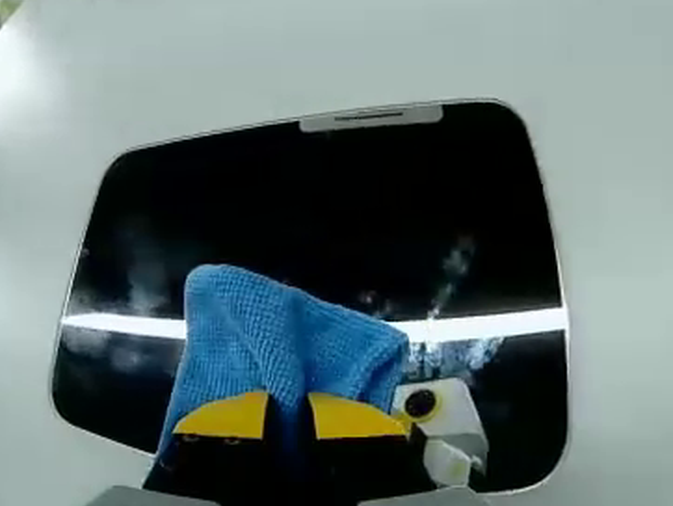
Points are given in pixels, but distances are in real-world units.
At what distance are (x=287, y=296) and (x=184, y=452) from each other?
0.06 meters

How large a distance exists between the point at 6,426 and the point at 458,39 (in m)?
0.35

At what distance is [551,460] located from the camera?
106mm

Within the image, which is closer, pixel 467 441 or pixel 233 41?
pixel 467 441

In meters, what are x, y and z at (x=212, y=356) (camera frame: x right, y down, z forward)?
(-0.039, 0.035, 0.121)

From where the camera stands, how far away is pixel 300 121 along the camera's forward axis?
7.25 inches

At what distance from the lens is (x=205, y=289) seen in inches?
4.94

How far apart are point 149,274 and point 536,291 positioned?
16.6cm

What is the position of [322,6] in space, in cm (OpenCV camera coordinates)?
(-0.3, -16.7, 23.0)

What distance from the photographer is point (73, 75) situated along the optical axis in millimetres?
289

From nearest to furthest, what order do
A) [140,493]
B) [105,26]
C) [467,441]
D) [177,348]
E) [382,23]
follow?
[140,493]
[467,441]
[177,348]
[382,23]
[105,26]

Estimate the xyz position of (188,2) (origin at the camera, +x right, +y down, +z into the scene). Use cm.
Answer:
(-12.6, -22.7, 28.3)

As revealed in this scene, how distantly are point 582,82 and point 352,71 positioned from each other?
12.9cm

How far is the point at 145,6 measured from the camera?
0.31 m

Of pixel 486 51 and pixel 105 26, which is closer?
pixel 486 51

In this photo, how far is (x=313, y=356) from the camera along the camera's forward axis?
120 mm

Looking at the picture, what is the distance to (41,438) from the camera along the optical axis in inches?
5.98

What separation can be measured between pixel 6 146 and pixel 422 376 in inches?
16.24

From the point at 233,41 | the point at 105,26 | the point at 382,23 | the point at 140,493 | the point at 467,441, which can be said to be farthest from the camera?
the point at 105,26

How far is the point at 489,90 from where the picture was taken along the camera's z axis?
17.3 cm

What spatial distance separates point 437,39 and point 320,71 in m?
0.07

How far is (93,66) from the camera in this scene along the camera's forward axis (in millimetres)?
283

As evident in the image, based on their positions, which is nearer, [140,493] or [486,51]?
[140,493]
